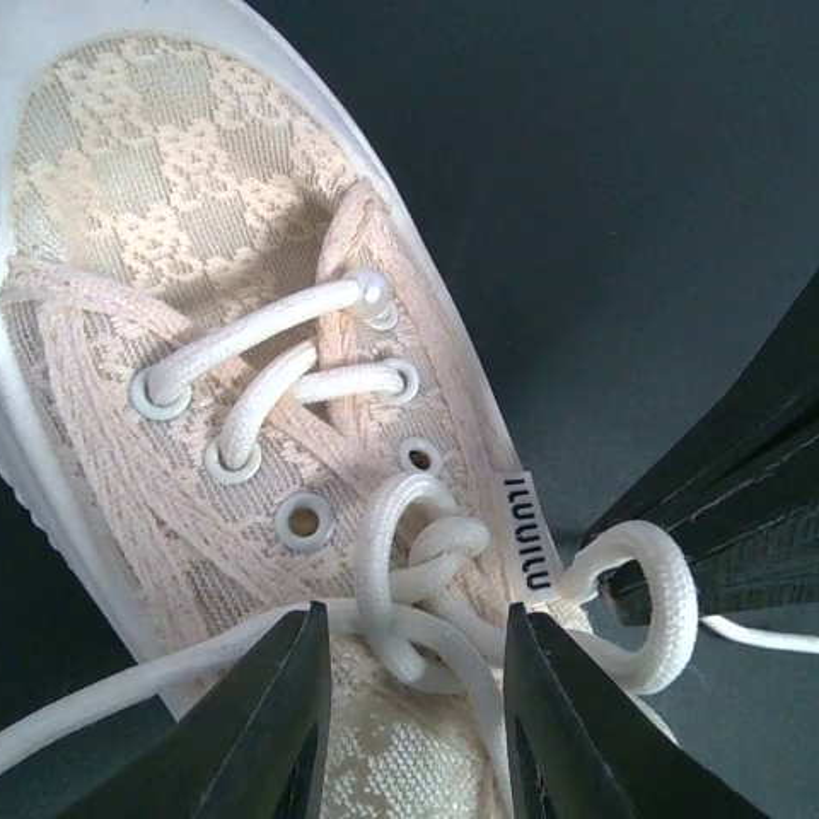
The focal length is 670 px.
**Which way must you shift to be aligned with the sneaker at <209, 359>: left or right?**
left

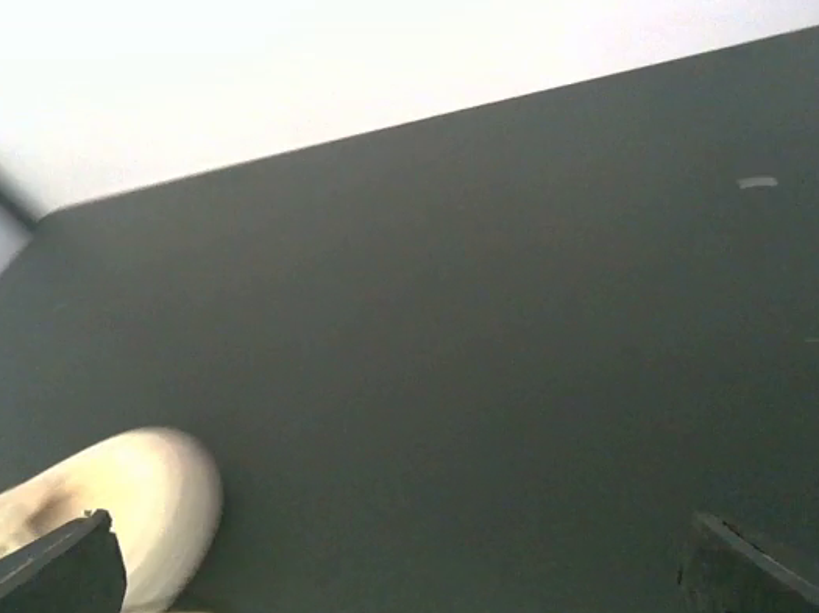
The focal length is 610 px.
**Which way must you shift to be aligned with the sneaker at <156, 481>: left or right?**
left

